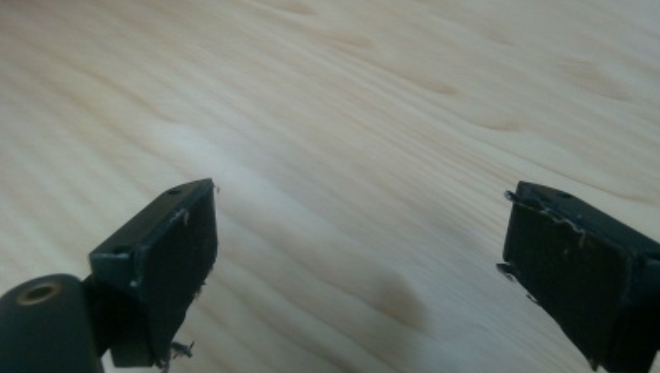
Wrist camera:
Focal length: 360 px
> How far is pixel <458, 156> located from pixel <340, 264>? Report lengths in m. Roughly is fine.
Approx. 0.07 meters
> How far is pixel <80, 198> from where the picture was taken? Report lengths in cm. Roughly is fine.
Approx. 12 centimeters
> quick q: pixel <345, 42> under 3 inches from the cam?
No
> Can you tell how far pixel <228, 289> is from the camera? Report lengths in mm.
Approx. 117 millimeters
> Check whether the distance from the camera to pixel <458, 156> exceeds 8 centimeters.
Yes
